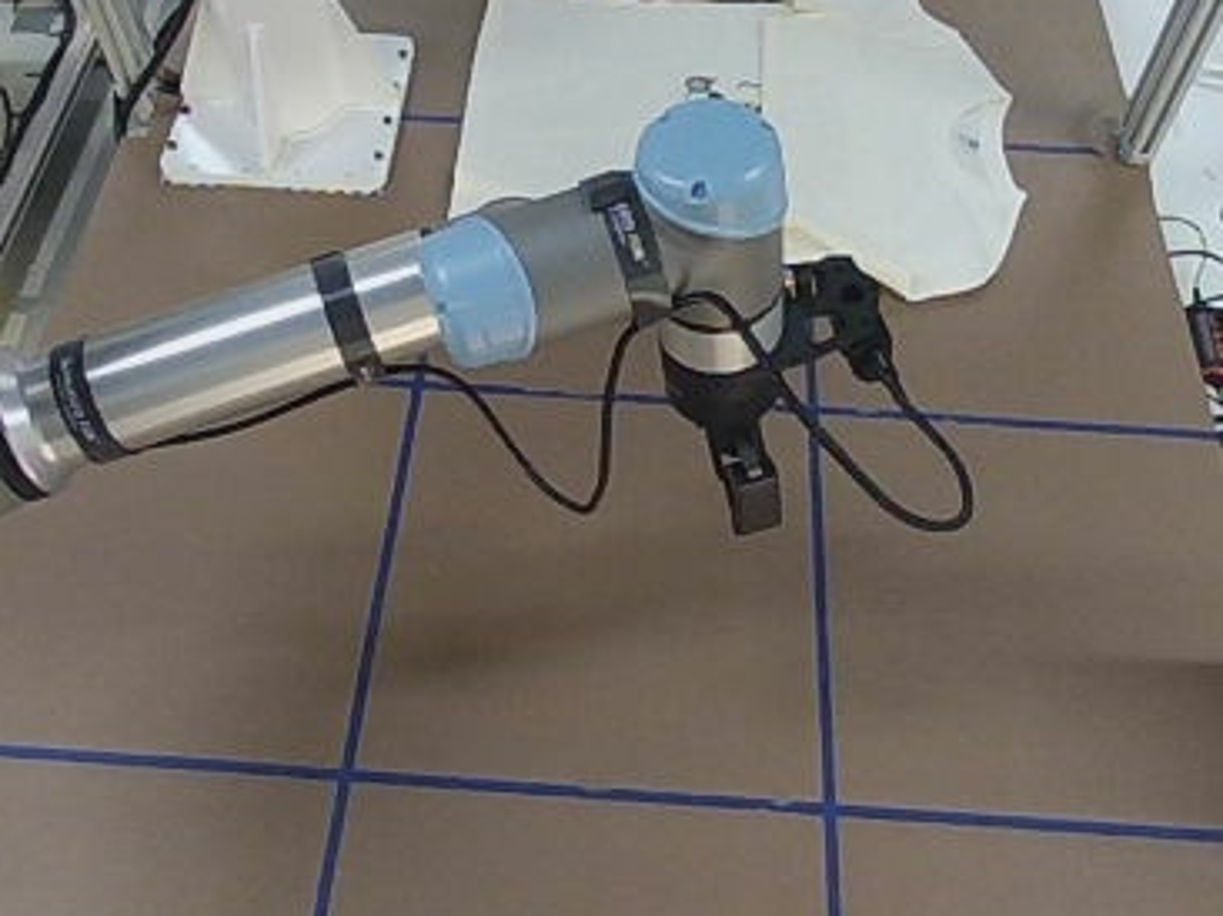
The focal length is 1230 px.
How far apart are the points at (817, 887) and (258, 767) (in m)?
0.462
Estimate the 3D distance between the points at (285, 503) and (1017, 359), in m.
0.752
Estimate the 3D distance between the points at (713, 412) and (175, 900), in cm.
58.6
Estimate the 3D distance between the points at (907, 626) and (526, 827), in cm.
37.8
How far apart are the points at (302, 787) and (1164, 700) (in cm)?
73.4
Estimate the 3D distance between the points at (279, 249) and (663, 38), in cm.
56.4
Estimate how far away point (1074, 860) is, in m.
0.981
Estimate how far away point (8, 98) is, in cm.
245.2
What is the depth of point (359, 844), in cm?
98.7
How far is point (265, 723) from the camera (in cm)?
104.4
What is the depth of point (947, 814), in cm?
100.2
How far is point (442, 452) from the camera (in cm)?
120.5
